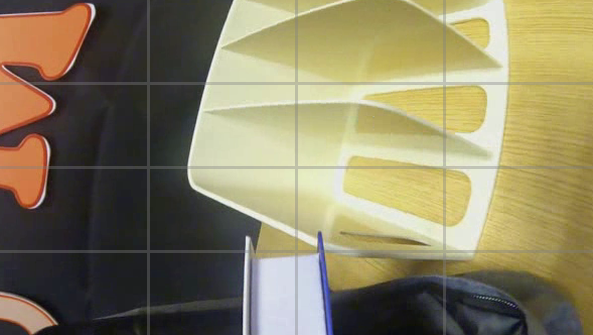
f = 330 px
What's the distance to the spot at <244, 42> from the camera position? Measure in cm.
32.1
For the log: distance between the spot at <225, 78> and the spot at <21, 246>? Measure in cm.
42.6
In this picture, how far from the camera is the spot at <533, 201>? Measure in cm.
18.2
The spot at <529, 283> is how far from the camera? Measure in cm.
15.0
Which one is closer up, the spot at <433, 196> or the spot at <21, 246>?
spot at <433, 196>
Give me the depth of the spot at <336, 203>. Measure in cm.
37.7
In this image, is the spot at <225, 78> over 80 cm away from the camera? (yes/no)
No.
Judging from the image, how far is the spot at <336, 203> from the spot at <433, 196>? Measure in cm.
13.3
